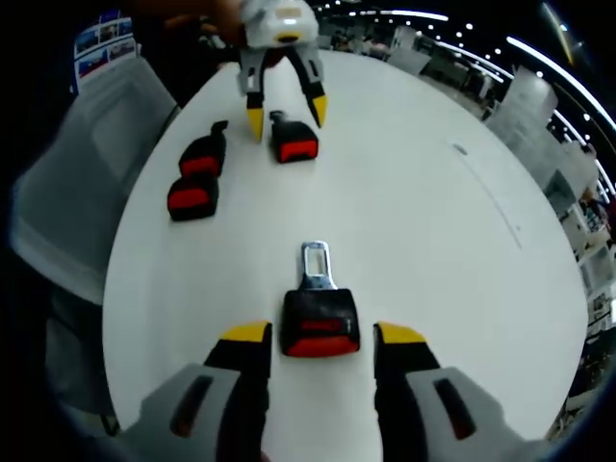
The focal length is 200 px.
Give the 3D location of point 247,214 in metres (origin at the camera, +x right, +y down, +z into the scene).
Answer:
(-0.064, -0.021, 0.187)

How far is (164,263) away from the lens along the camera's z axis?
0.15 m

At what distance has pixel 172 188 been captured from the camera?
15.6 centimetres

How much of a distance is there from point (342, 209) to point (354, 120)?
224 mm

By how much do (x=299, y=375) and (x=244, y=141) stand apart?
0.930ft

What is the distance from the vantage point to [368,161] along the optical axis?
0.830ft

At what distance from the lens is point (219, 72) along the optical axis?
1.783 ft

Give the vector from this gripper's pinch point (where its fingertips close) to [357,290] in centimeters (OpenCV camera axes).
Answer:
(3.0, -1.8, 3.2)

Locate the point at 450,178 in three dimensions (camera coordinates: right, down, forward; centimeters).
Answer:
(22.1, -9.3, 26.7)

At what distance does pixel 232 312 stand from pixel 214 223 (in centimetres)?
8.7

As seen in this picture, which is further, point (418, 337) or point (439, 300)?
point (439, 300)

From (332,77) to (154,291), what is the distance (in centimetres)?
71.3

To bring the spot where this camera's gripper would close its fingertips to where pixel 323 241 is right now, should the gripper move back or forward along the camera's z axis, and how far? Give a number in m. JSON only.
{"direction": "forward", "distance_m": 0.054}

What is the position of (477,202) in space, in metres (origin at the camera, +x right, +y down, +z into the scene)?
(0.263, -0.054, 0.248)

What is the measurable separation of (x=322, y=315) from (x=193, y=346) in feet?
0.34

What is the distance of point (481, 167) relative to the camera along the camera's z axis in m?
0.33

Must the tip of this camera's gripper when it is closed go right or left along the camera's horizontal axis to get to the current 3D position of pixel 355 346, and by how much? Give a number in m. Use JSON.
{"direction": "right", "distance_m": 0.022}

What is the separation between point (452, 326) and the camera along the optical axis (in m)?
0.14

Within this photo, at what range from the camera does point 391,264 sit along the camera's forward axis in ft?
0.57

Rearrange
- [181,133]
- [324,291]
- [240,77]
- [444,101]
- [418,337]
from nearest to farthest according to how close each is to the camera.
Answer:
[418,337] → [324,291] → [240,77] → [181,133] → [444,101]

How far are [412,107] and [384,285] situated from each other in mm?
547

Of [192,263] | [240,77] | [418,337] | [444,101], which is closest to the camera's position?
[418,337]

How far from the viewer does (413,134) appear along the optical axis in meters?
0.33

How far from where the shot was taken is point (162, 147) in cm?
24.3

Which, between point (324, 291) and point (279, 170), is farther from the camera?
point (279, 170)

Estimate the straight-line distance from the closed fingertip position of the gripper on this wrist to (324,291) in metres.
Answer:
0.03
